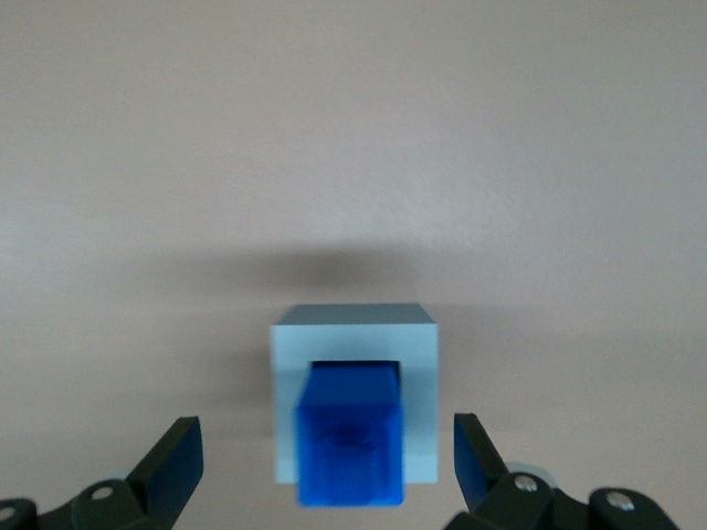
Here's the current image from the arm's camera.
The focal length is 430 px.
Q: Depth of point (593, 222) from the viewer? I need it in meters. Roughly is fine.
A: That's 0.31 meters.
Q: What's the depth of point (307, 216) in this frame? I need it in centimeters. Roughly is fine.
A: The depth is 31 centimeters.
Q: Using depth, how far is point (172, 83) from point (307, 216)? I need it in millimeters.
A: They're about 139 millimeters apart.
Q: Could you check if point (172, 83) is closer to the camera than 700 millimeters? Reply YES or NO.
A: YES
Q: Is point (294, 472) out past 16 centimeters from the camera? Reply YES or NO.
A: YES
